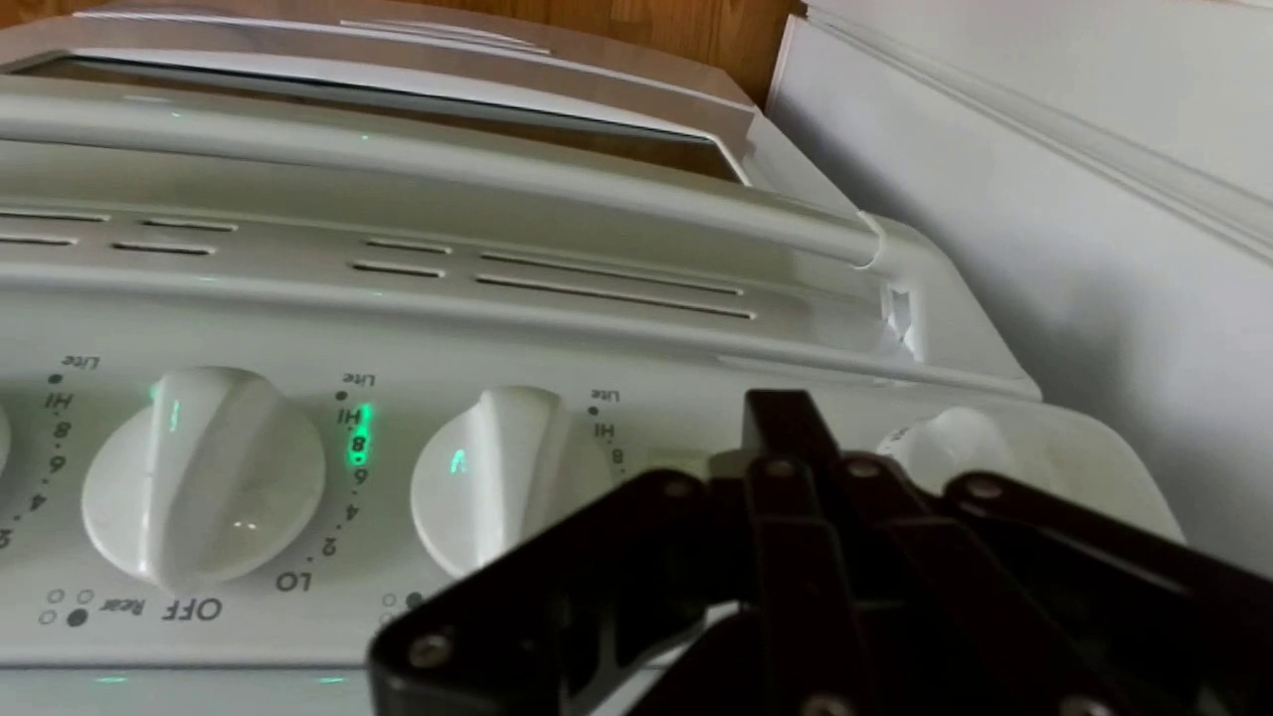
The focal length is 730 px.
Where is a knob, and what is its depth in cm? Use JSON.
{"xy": [205, 473], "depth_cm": 15.8}
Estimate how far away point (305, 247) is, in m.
0.268
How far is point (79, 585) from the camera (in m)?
0.164
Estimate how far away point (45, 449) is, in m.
0.179
